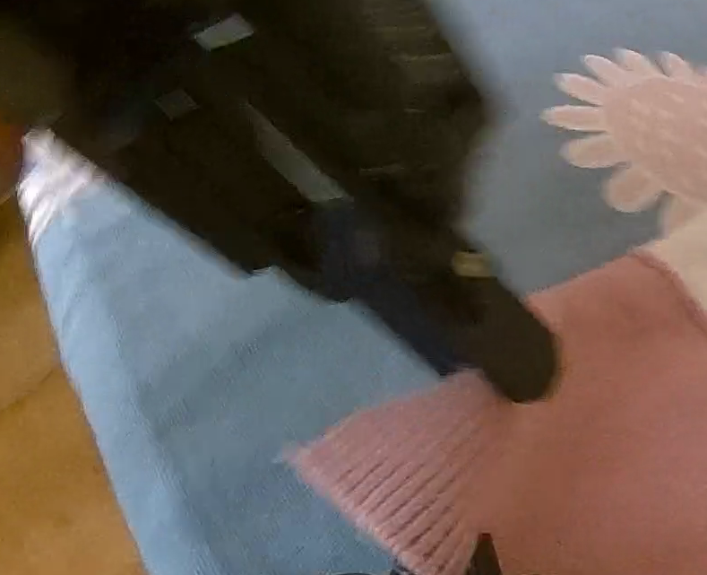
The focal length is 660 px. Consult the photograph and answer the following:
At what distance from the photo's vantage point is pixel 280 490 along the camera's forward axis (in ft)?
0.649

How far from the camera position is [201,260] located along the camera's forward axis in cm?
25.7

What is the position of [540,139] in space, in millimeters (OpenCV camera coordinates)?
(81, -68, 285)

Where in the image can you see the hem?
(399, 471)

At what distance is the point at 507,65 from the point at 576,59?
1.52 inches

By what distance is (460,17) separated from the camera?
0.353 m

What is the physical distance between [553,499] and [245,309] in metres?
0.126

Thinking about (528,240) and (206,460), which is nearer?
(206,460)

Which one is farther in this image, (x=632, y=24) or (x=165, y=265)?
(x=632, y=24)

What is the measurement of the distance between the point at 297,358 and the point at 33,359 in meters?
0.901

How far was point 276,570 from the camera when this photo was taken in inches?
7.17

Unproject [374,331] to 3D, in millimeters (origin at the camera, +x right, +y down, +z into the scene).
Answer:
(7, 15, 231)

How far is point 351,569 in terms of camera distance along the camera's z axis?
0.180 meters

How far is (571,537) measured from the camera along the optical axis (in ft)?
0.555

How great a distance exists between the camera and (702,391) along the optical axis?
200 millimetres

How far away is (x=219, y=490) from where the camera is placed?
0.200 meters

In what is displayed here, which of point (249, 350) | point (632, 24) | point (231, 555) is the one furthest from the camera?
point (632, 24)

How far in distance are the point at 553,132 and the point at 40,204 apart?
0.236 meters
